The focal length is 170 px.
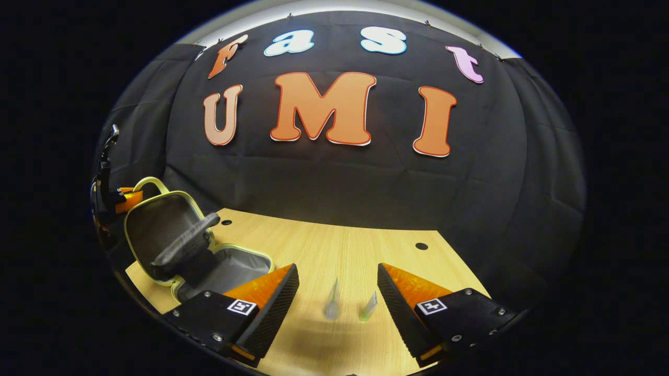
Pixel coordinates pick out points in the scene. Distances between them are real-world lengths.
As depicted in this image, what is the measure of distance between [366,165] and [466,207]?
505 mm

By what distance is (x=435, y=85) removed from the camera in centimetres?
40.5

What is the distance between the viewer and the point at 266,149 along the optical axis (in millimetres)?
574

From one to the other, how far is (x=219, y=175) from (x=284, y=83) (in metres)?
0.534

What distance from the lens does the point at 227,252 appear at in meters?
0.378

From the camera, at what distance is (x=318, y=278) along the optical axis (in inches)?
15.80

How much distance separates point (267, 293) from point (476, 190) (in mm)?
796

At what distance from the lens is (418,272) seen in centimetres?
42.2

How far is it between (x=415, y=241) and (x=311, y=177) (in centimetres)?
49.5

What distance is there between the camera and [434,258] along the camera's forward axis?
479 mm

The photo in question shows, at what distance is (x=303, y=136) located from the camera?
1.772 feet

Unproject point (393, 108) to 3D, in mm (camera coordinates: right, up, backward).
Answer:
(190, 317, -469)

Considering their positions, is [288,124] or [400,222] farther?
[400,222]

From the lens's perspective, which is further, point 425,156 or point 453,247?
point 453,247

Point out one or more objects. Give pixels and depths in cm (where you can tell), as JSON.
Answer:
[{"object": "light wooden table", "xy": [334, 245], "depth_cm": 55.3}, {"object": "lid", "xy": [151, 222]}]

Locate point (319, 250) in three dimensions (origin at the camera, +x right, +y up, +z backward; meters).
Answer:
(-0.056, -0.215, -0.521)

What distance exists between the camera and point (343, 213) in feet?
2.138

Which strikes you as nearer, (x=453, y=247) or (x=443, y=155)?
(x=443, y=155)
